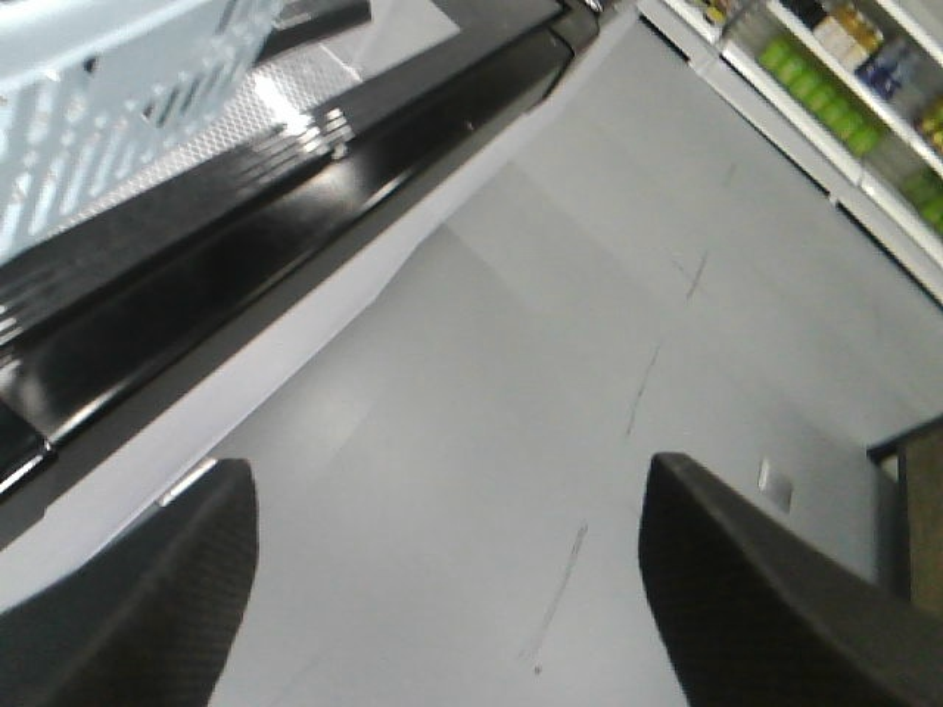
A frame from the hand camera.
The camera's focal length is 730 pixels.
- What is the remaining forward travel for the fingers to reach the light blue basket, in cm? Round it.
- 16 cm
- left or right to line up w/ the light blue basket?
- Left
